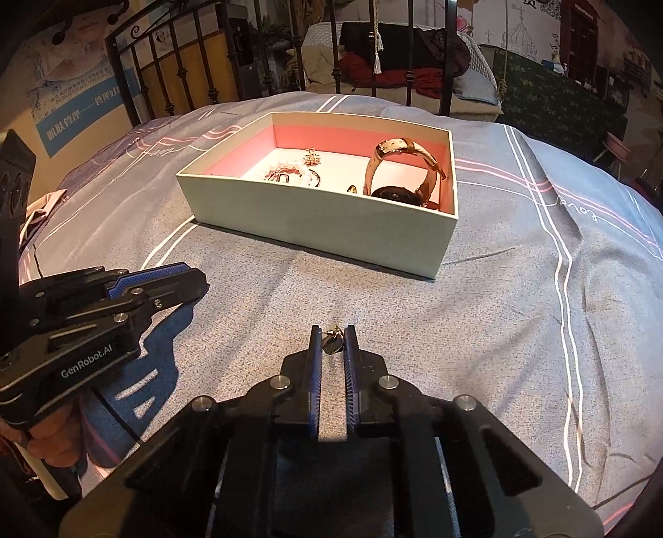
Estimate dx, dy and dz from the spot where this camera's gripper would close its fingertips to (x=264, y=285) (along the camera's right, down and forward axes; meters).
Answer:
(-0.040, -0.026, 0.020)

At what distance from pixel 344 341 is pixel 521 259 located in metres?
0.138

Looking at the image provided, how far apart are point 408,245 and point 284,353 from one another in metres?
0.087

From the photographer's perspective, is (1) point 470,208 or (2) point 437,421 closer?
(2) point 437,421

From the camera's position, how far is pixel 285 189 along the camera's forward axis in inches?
5.45

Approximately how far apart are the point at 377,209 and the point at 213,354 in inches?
4.55

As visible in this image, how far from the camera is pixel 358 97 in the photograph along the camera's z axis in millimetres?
374

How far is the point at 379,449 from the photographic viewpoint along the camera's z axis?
8.7 centimetres

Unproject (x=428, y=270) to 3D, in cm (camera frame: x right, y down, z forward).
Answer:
(5.8, 0.2, 14.4)

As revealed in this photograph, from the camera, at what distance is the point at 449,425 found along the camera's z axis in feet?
0.199

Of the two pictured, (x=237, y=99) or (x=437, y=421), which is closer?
(x=437, y=421)

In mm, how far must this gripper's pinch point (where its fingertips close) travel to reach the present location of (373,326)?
22

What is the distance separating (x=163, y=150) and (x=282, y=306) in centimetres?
40.9

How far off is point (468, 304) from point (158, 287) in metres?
0.170

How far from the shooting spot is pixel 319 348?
0.102m

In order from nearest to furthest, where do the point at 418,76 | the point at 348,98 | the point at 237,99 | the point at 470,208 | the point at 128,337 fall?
1. the point at 128,337
2. the point at 470,208
3. the point at 348,98
4. the point at 237,99
5. the point at 418,76

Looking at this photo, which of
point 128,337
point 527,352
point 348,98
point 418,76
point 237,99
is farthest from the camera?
point 418,76

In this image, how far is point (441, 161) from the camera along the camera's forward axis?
22.2cm

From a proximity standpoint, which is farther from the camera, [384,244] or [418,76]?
[418,76]

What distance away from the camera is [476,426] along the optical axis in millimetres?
53

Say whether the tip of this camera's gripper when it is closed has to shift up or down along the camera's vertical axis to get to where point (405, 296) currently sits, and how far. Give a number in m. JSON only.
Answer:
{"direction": "up", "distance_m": 0.020}

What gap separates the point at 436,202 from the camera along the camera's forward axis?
200 millimetres

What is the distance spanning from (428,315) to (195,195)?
182mm

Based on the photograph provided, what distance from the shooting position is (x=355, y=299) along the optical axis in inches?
5.56

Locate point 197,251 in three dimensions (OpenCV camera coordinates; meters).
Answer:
(-0.099, -0.012, 0.173)

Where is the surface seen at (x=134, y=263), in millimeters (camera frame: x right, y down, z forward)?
(-163, -3, 166)

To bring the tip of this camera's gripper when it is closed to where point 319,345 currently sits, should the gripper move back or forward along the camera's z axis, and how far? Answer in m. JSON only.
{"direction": "back", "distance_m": 0.025}
